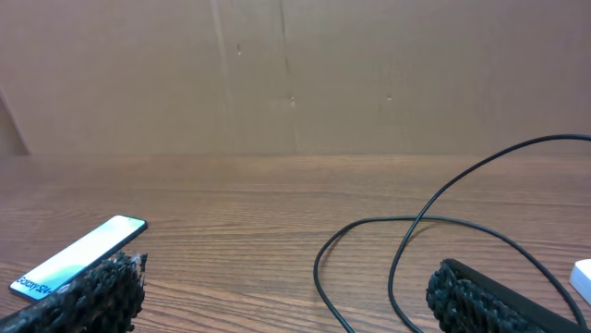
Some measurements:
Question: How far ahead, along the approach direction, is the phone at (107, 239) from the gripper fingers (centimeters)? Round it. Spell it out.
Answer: Twenty-eight centimetres

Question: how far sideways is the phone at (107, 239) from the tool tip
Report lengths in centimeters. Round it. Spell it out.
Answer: Twenty-seven centimetres left

